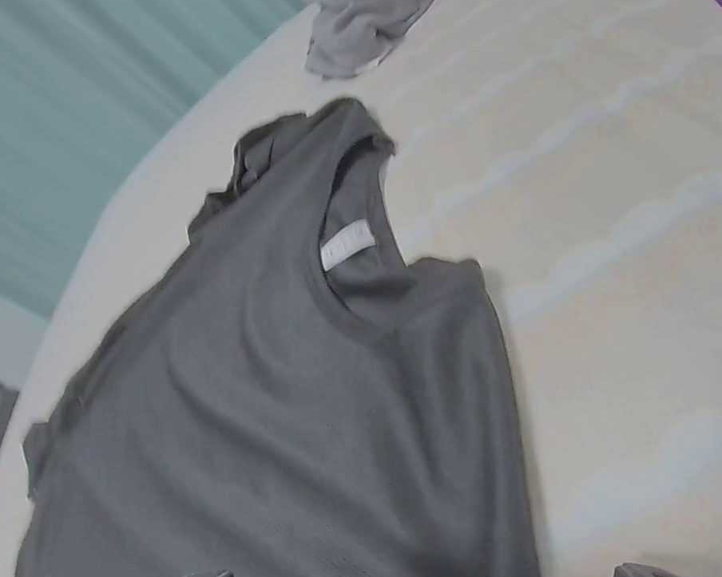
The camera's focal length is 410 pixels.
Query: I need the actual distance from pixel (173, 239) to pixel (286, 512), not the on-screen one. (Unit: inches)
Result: 16.2in
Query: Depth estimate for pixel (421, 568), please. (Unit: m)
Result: 0.115m
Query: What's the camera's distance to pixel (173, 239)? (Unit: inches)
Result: 19.4in
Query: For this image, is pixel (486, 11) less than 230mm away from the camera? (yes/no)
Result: no
